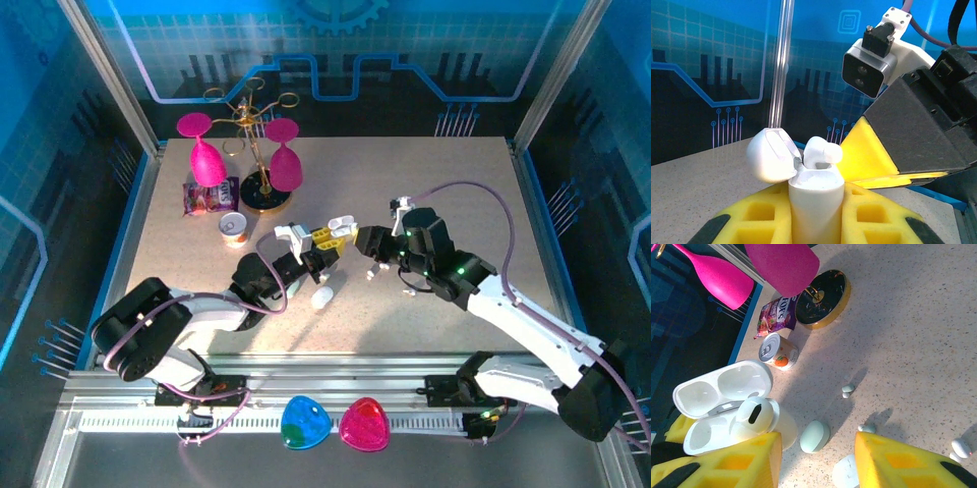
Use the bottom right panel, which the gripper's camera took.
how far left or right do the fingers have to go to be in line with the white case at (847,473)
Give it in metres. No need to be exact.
0.04 m to the right
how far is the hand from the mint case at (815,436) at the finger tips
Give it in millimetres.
About 260 mm
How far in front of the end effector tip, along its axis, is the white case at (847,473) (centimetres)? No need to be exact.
About 12 cm
